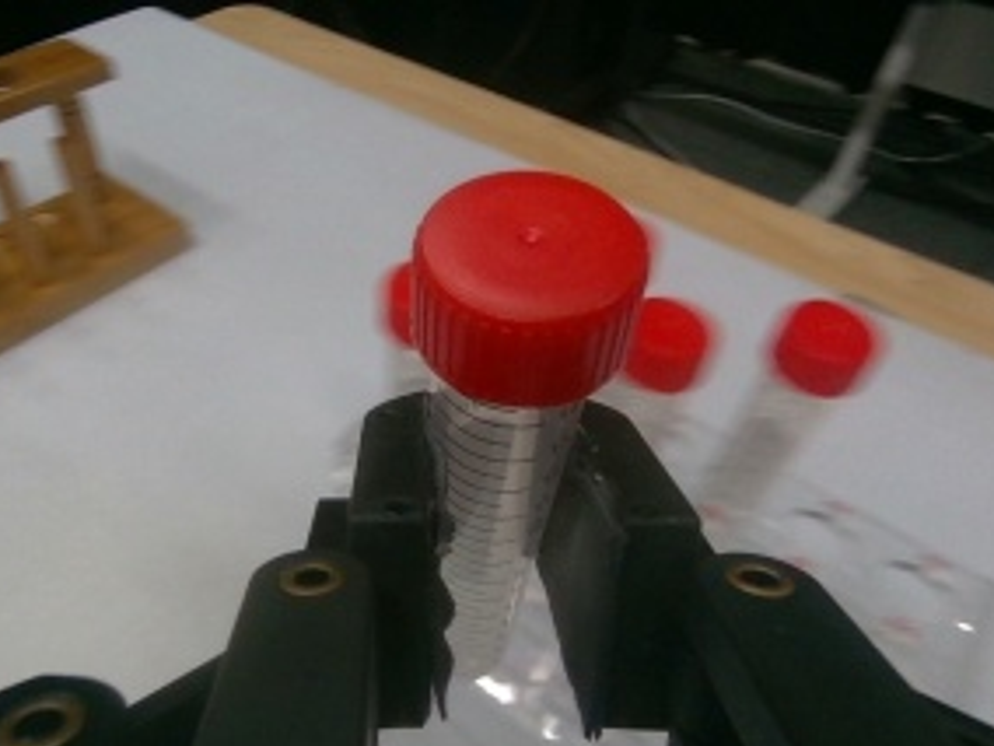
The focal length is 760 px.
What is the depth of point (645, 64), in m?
1.741
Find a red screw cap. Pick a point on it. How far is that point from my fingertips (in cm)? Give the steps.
Where the fingertips would meet: at (475, 464), depth ≈ 11.2 cm
Red screw cap: at (670, 334), depth ≈ 15.9 cm
Ahead = object depth - fingertip depth = 15.9 - 11.2 = 4.7 cm
Right of the fingertips ≈ 4.5 cm
Down from the fingertips ≈ -2.4 cm
Total distance = √(ahead² + right² + down²) = √(4.7² + 4.5² + (-2.4)²) = 6.9 cm
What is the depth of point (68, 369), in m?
0.324
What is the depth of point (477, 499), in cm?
8.6
